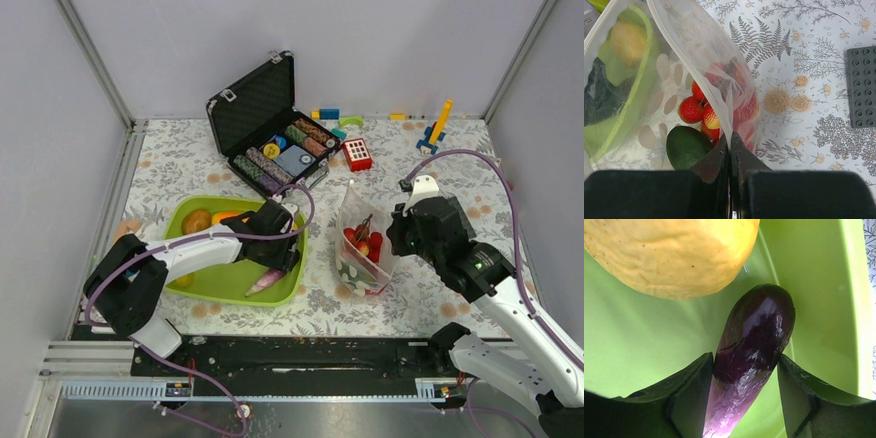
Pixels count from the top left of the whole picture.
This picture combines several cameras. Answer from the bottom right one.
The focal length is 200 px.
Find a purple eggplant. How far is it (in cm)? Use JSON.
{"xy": [754, 335], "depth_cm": 11.6}
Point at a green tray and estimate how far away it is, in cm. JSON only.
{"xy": [828, 288], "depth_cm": 9.1}
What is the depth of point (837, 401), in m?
0.06
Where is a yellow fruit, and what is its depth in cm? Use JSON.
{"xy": [666, 252], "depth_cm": 7.1}
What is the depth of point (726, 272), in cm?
9.0
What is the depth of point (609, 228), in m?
0.07
